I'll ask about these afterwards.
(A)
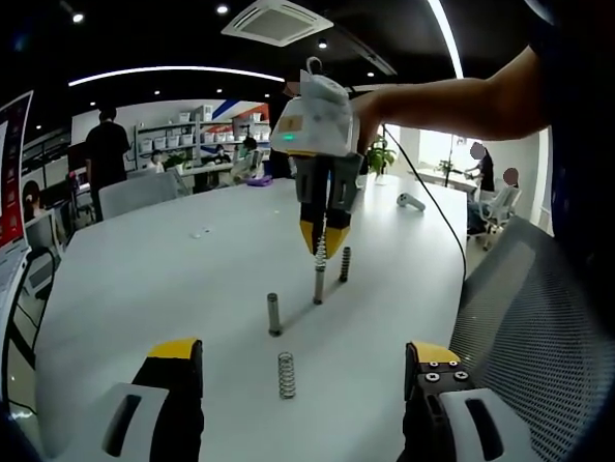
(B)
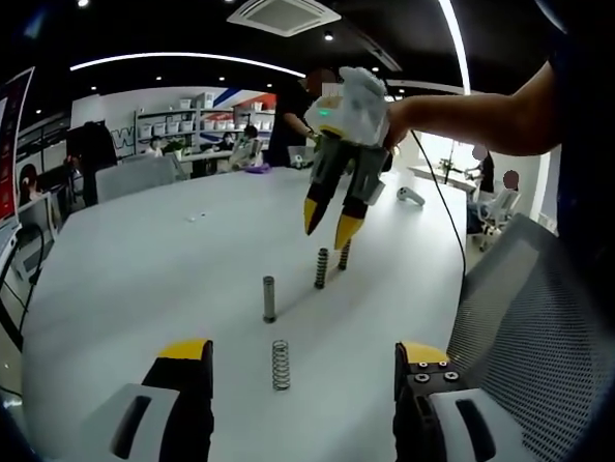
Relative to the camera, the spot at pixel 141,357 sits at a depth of 0.153 metres.
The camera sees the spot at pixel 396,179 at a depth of 1.446 metres.
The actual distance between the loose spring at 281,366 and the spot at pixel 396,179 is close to 1.511 metres.
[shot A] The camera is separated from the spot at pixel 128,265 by 0.378 metres.
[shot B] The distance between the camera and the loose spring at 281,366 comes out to 0.180 metres.
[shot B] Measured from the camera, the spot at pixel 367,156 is 0.228 metres away.
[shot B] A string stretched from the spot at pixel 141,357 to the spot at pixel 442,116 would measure 0.456 metres.
